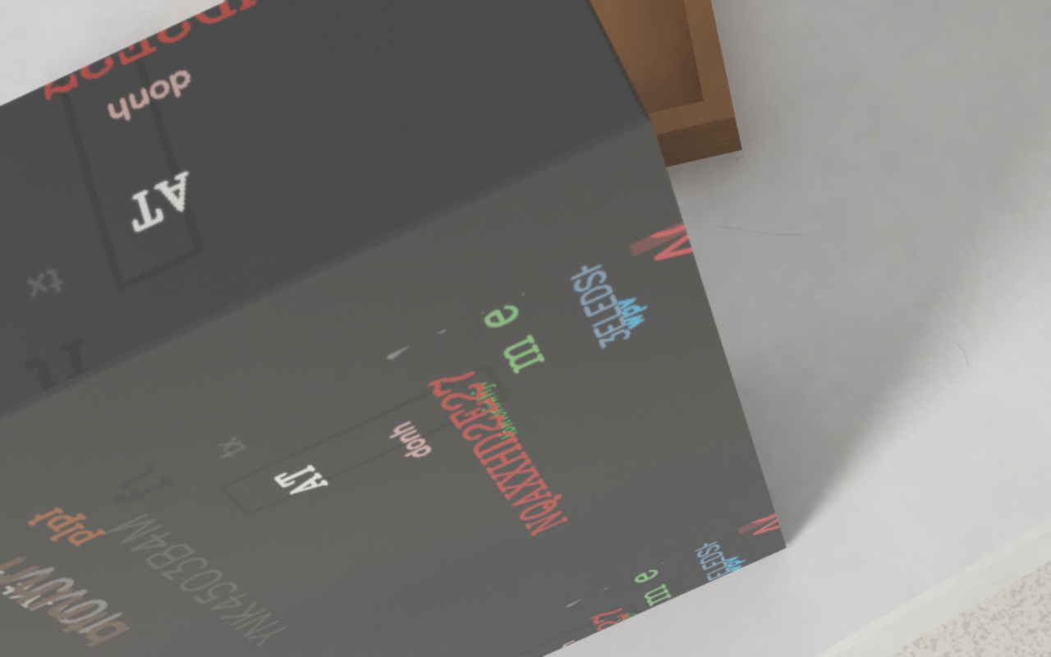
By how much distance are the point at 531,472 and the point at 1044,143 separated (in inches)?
8.08

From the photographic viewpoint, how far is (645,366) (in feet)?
1.10

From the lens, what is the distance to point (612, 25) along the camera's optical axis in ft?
1.74

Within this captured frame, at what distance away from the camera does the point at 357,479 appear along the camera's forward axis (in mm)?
332

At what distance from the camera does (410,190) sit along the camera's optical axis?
27.3 cm

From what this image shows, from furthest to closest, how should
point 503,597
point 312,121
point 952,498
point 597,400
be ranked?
point 952,498
point 503,597
point 597,400
point 312,121

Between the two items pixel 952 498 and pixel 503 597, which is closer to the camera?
pixel 503 597

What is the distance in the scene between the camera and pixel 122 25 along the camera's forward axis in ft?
1.90

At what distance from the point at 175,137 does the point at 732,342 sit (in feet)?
0.73

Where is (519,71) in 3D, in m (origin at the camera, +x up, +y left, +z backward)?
(0.041, 0.001, -0.278)

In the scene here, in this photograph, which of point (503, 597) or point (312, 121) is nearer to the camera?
point (312, 121)

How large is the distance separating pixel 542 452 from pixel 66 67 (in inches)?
11.70

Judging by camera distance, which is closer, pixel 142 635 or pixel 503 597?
pixel 142 635

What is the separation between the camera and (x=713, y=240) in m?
0.49

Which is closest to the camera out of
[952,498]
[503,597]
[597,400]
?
[597,400]

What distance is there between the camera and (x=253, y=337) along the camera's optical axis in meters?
0.28

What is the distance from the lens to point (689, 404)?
35.7 centimetres

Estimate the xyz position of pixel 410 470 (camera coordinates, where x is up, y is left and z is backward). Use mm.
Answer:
(-28, 22, -337)

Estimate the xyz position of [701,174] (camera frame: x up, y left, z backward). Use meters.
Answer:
(0.045, -0.051, -0.502)

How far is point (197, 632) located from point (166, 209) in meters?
0.12

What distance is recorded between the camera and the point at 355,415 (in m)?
0.31

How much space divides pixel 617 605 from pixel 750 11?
192mm
